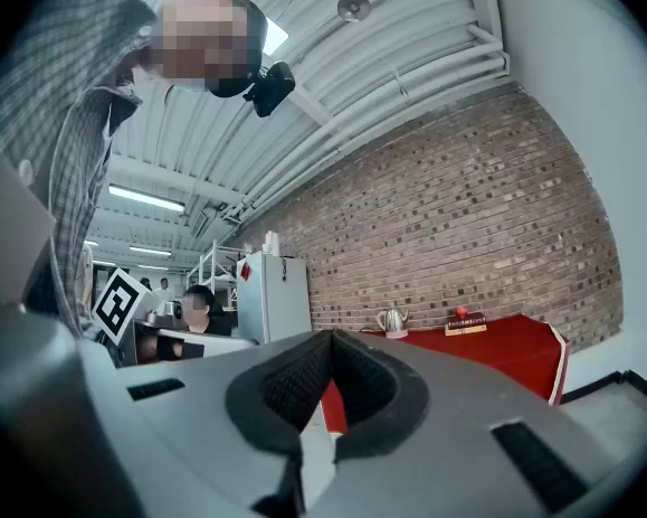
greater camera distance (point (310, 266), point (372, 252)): Point (310, 266).
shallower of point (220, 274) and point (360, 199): Point (360, 199).
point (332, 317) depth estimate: 1.57 meters.
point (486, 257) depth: 0.82 meters.
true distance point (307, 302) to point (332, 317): 0.29 meters.
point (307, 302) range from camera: 1.68 meters.
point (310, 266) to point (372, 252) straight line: 0.72 meters.
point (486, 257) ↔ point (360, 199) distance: 1.12 meters.
